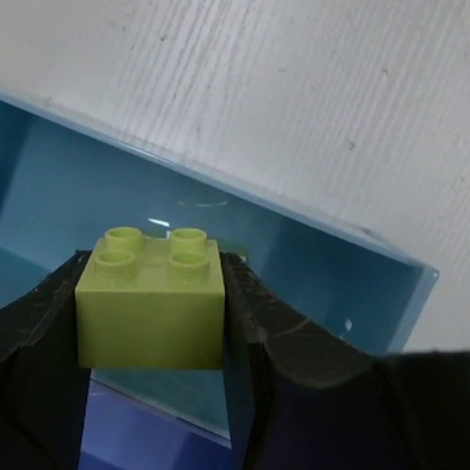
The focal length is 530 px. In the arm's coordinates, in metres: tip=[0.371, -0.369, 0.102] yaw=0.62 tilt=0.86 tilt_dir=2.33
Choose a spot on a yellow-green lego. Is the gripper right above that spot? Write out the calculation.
Yellow-green lego: at (149, 293)
Spot straight below the gripper: (154, 264)
Gap right in the image ≈ 0.007 m
Gap up in the image ≈ 0.000 m
Image right, in the arm's axes = (cos(yaw), sin(yaw)) = (cos(0.62), sin(0.62)) = (0.814, 0.581)
Image up, in the arm's axes = (-sin(yaw), cos(yaw)) = (-0.581, 0.814)
Move = gap right · image right + gap up · image up = 0.007 · (0.814, 0.581) + 0.000 · (-0.581, 0.814) = (0.006, 0.004) m
New position = tip + move = (0.371, -0.369) + (0.006, 0.004) = (0.377, -0.365) m
Length of the move = √(0.006² + 0.004²) = 0.007 m
Lined up (within 0.02 m)? 0.007 < 0.02, so yes
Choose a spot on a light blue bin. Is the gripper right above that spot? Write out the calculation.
Light blue bin: at (3, 185)
Spot straight below the gripper: (154, 264)
Gap right in the image ≈ -0.083 m
Gap up in the image ≈ 0.023 m
Image right, in the arm's axes = (cos(yaw), sin(yaw)) = (cos(0.62), sin(0.62)) = (0.814, 0.581)
Image up, in the arm's axes = (-sin(yaw), cos(yaw)) = (-0.581, 0.814)
Move = gap right · image right + gap up · image up = -0.083 · (0.814, 0.581) + 0.023 · (-0.581, 0.814) = (-0.081, -0.030) m
New position = tip + move = (0.371, -0.369) + (-0.081, -0.030) = (0.290, -0.399) m
Length of the move = √((-0.081)² + (-0.030)²) = 0.086 m
Lined up (within 0.02 m)? 0.086 ≥ 0.02, so no
